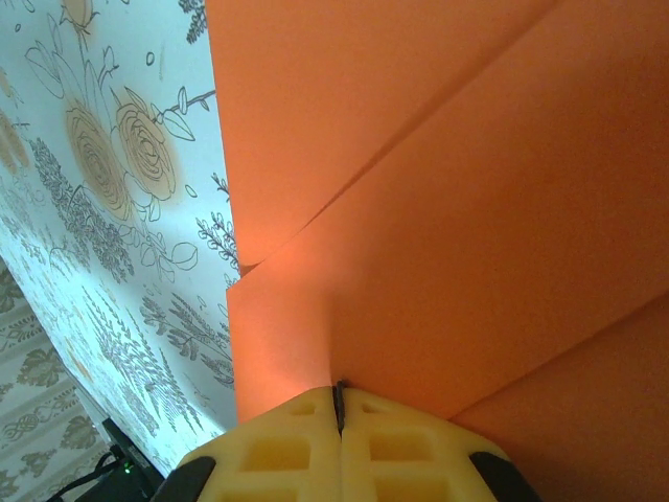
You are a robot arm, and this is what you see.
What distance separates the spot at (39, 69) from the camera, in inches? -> 5.2 inches
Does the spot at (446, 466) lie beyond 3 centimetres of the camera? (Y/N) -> Y
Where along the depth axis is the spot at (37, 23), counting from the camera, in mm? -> 118 millimetres
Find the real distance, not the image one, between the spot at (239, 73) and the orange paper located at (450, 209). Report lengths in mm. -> 42 millimetres
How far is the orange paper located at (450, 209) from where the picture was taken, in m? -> 0.054 metres
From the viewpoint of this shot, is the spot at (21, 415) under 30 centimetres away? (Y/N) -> N
